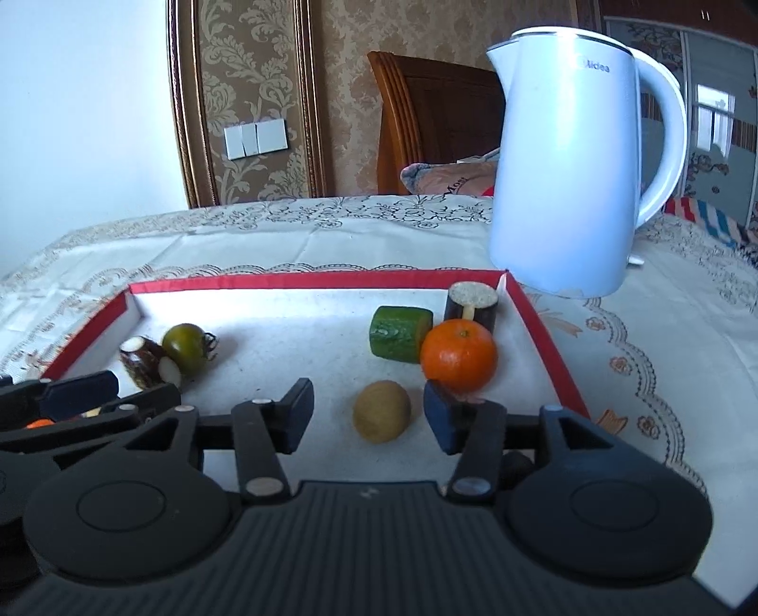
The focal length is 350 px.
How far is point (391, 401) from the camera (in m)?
0.16
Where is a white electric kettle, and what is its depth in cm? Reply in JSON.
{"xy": [569, 208], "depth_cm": 25.5}
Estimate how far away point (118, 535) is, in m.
0.04
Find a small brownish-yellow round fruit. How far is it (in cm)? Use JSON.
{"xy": [383, 405], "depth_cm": 16.1}
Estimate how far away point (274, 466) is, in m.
0.06
